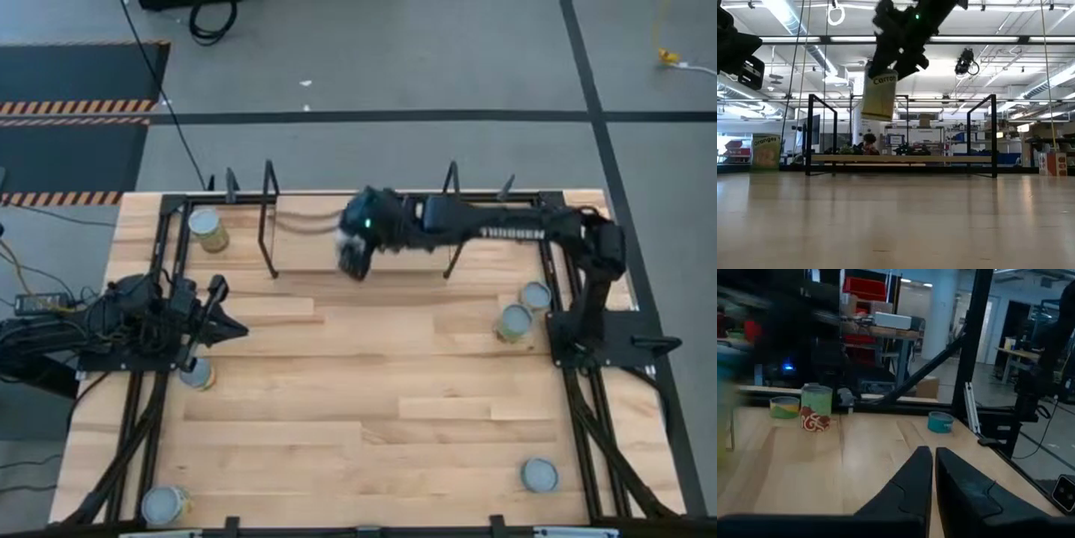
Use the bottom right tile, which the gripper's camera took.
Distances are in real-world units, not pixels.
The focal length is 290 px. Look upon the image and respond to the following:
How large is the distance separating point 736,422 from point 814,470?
9.47 inches

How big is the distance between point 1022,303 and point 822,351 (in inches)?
189.96

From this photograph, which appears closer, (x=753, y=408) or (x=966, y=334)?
(x=753, y=408)

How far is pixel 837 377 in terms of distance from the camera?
2.475 ft

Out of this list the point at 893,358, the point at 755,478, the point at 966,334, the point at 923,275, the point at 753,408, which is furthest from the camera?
the point at 923,275

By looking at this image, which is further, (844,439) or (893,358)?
(893,358)

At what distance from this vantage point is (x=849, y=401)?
0.766 m

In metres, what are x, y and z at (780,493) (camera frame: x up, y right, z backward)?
(-0.122, -0.156, -0.393)

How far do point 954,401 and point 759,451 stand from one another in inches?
21.37

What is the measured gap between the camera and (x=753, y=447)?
0.500m

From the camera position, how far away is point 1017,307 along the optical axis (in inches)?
184.43

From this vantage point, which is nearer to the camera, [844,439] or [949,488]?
[949,488]

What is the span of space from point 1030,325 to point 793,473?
16.326 feet

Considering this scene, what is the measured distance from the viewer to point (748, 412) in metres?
0.655

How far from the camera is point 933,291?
15.587ft

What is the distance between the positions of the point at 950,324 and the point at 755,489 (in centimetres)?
485.5

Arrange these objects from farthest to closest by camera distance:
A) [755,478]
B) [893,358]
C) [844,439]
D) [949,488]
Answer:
1. [893,358]
2. [844,439]
3. [755,478]
4. [949,488]

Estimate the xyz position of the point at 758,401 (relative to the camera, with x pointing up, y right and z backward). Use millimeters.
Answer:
(4, -340, -728)

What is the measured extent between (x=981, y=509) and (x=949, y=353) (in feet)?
2.473

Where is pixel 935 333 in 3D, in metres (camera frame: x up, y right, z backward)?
(1.190, 0.679, -4.898)

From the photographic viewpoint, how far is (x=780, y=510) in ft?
1.188

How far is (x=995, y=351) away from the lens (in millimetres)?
4778

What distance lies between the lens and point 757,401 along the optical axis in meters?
0.727
